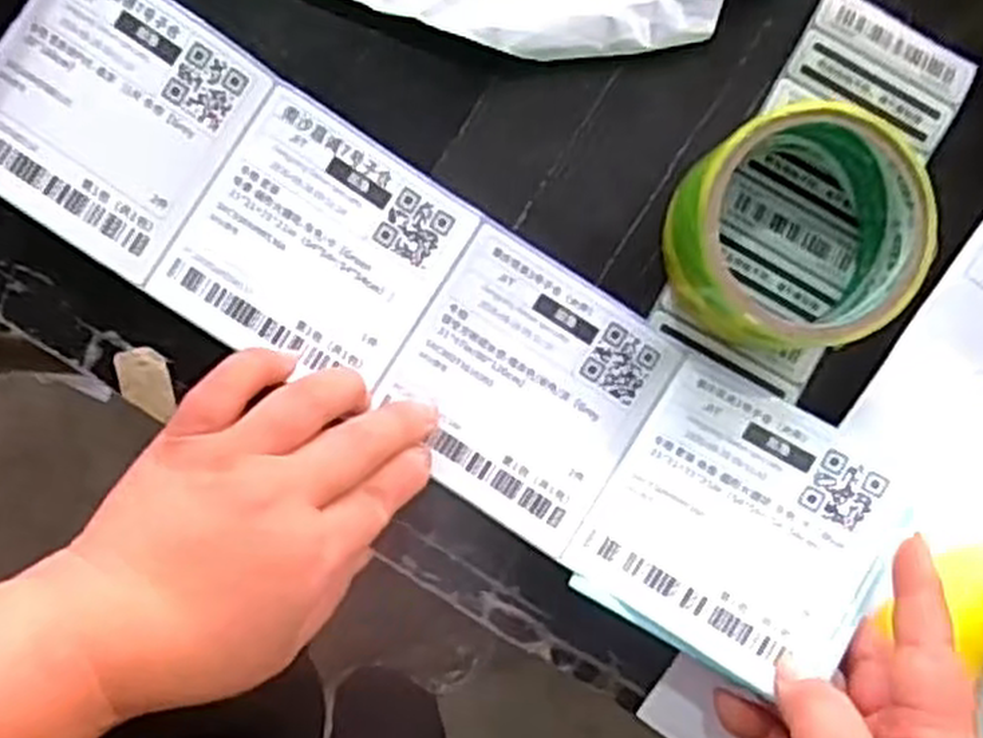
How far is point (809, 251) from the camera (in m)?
0.357
